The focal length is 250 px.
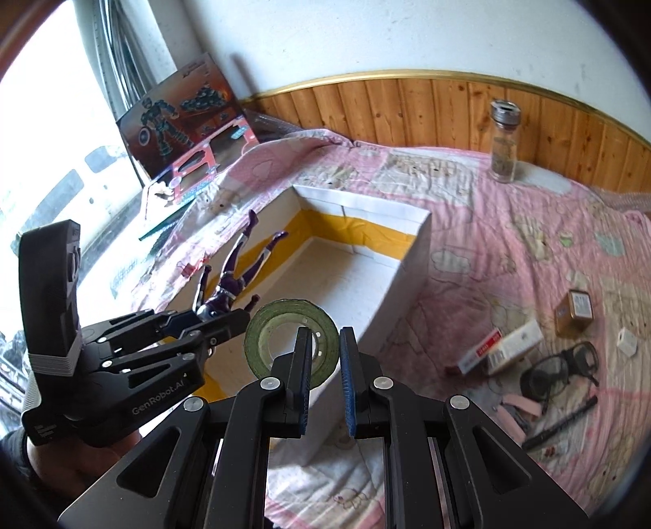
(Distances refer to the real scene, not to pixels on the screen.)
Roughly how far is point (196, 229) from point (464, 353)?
68.0cm

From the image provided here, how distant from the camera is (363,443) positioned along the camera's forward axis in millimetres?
228

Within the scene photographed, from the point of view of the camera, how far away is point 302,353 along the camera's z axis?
92 mm

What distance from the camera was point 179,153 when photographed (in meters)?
0.772

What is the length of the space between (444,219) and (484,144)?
30.6cm

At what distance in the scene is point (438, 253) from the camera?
0.372 m

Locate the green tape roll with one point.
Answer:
(284, 346)

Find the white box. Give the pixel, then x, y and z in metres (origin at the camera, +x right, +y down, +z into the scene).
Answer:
(411, 260), at (0.093, -0.009, 0.250)

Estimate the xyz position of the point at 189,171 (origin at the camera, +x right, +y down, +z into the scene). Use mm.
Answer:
(-456, -334, 730)

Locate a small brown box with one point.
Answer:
(574, 311)

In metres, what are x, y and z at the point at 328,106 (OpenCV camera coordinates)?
(0.018, -0.506, 0.661)

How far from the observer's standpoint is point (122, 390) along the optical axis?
0.077 metres

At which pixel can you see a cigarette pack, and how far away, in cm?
(510,346), 18.6 cm

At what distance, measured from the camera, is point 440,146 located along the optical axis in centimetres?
57.2

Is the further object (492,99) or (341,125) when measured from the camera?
(341,125)

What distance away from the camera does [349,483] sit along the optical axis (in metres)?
0.198

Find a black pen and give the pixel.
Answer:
[560, 423]

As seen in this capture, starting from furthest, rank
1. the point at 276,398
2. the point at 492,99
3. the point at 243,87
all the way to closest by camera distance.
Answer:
the point at 243,87
the point at 492,99
the point at 276,398

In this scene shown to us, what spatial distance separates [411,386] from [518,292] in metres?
0.212

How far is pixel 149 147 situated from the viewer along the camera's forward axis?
27.94 inches

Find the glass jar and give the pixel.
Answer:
(503, 140)

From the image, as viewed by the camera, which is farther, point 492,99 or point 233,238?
point 492,99
